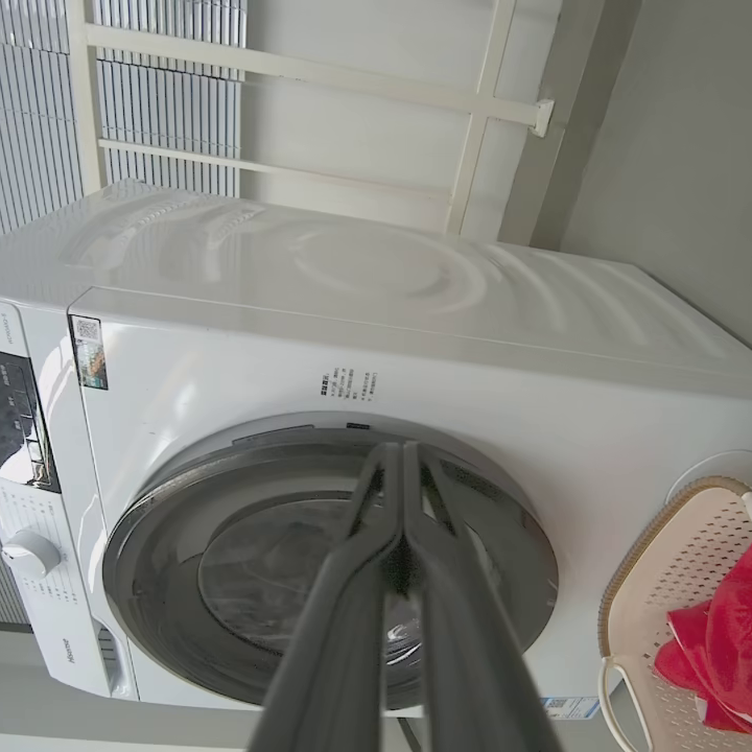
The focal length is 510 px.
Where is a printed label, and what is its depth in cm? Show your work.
Location: (88, 346)
Endpoints: (85, 317), (93, 388)
Apparent span = √((93 - 85)² + (388 - 317)²) = 71 px
Actual span ≈ 6.5 cm
Distance = focal length × actual span / apparent span = 510 × 6.5 / 71 = 46.7 cm
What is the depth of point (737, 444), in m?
0.516
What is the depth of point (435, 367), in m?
0.456
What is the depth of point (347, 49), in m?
1.216
